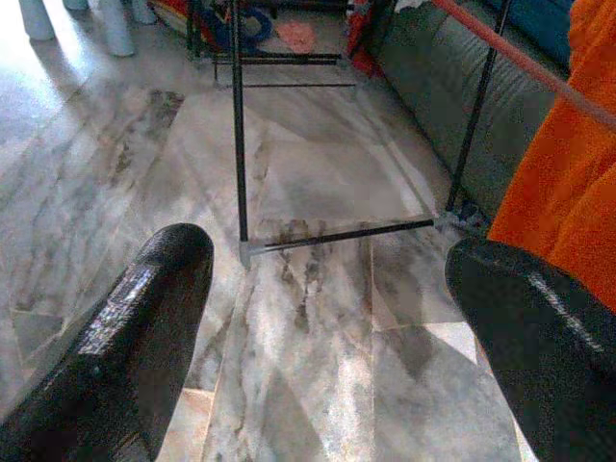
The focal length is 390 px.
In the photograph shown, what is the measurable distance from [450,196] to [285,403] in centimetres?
63.7

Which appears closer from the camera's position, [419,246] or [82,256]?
[82,256]

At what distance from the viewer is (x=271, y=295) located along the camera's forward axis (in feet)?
2.78

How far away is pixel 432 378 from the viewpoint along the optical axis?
2.684 ft

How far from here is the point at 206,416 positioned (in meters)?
0.69

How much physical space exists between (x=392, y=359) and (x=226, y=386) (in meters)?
0.34

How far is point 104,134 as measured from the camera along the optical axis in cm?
101.4

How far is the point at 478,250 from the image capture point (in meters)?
0.09

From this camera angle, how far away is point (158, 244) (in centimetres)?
8.3

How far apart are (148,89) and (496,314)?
49.40 inches

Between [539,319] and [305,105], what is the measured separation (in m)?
1.25

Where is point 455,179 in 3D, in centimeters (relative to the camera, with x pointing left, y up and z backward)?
(-35.9, 13.0, -97.8)

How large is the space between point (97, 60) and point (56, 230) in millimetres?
618

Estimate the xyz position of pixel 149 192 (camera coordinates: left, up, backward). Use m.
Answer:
(0.387, 0.092, -0.937)

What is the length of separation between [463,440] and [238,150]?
70.5 centimetres

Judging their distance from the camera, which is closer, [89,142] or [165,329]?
[165,329]

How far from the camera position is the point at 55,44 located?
1174 mm

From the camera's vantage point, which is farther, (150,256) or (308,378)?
(308,378)

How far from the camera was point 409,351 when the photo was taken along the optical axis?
2.759 feet

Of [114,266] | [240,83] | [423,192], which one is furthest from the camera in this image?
[423,192]

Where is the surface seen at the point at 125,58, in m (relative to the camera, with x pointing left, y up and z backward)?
(0.574, 0.535, -1.203)

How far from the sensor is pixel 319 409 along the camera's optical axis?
2.412 feet

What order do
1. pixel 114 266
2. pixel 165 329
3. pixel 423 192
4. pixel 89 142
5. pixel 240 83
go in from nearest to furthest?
pixel 165 329 < pixel 240 83 < pixel 114 266 < pixel 89 142 < pixel 423 192
